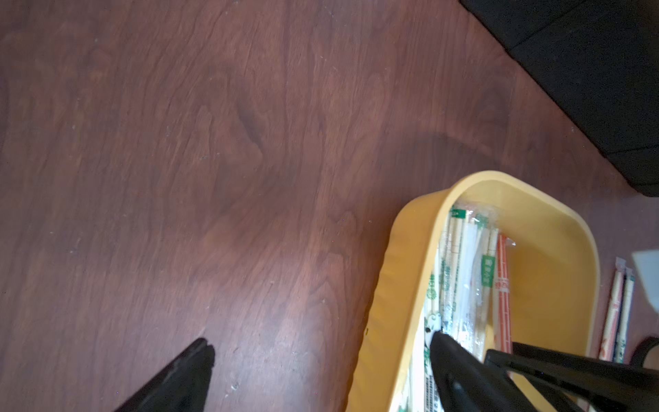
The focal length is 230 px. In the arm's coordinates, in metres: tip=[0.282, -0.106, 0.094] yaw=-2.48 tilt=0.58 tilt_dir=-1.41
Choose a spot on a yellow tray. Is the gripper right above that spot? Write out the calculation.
Yellow tray: at (552, 261)
Spot straight below the gripper: (293, 283)
Offset right in the picture: about 0.218 m
Offset up in the picture: about 0.010 m
Picture right, in the arm's axes = (cos(yaw), sin(yaw)) = (cos(-2.48), sin(-2.48)) = (-0.789, -0.614)
Picture up, in the arm's axes = (-sin(yaw), cos(yaw)) = (0.614, -0.789)
Move = offset right * picture right + offset up * picture up = 0.218 * (-0.789, -0.614) + 0.010 * (0.614, -0.789) = (-0.166, -0.142) m
New position = tip + move = (0.282, -0.106) + (-0.166, -0.142) = (0.116, -0.248) m
Distance to move = sqrt((-0.166)^2 + (-0.142)^2) = 0.218 m
Lined up (within 0.02 m)? 0.218 >= 0.02, so no
